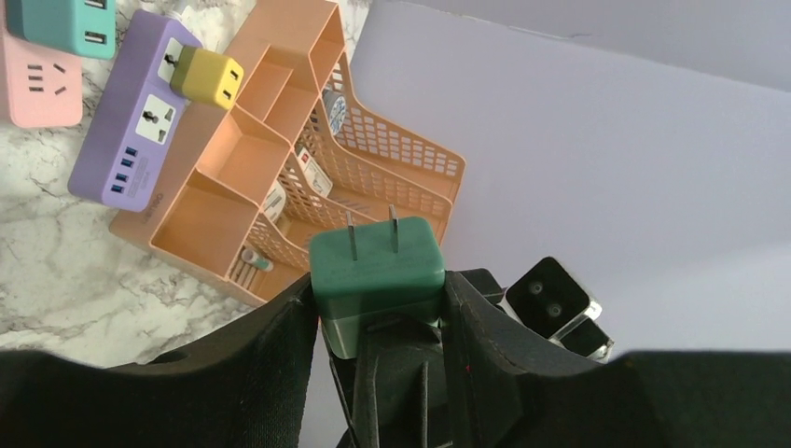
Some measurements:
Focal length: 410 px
Query: In a straight line, how far is the purple power strip from the fingertips?
Result: 0.274 m
Query: Give me the fingertip distance to the green plug.
Result: 0.029 m
